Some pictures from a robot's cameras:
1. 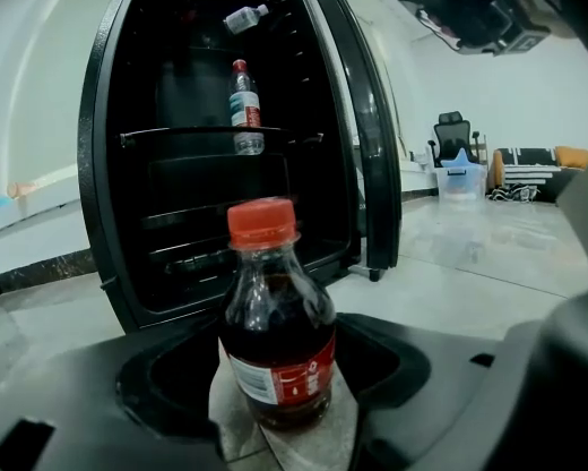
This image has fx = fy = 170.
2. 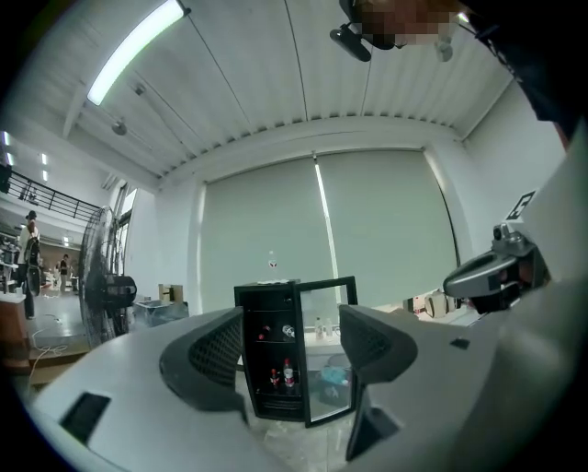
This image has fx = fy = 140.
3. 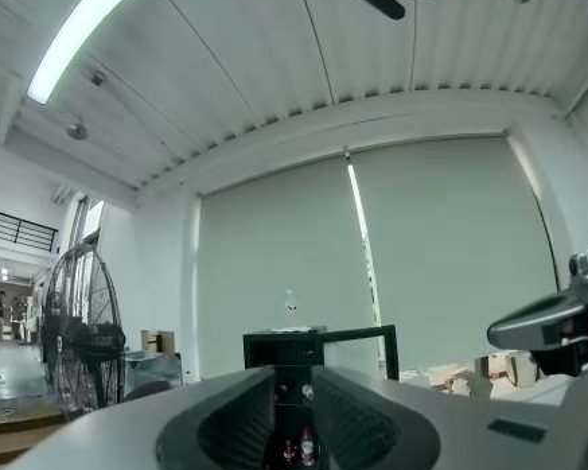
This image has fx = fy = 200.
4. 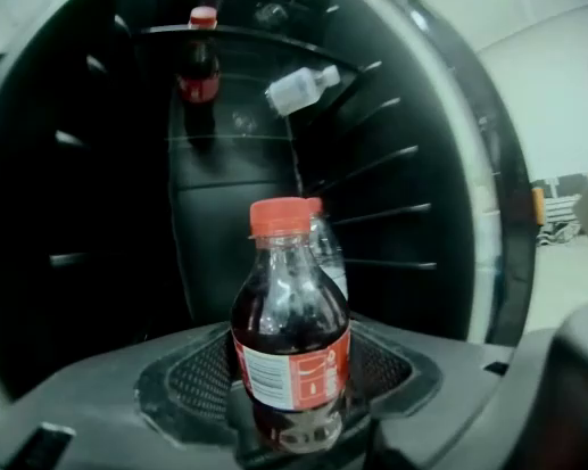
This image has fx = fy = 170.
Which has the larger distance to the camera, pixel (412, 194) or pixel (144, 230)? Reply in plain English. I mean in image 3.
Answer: Of pixel (412, 194) and pixel (144, 230), the more distant from the viewpoint is pixel (144, 230).
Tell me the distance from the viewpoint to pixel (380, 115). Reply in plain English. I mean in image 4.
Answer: The range from the camera to pixel (380, 115) is 19.2 cm.
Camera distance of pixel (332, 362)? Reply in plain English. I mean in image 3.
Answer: In camera coordinates, pixel (332, 362) has a depth of 77.8 cm.
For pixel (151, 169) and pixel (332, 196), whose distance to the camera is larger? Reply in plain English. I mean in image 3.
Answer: Of pixel (151, 169) and pixel (332, 196), the more distant from the viewpoint is pixel (151, 169).
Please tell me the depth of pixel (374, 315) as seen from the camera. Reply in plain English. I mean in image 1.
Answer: The range from the camera to pixel (374, 315) is 20.7 cm.
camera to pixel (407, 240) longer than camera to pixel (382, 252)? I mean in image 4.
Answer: no
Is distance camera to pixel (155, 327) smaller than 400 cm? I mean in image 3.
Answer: yes
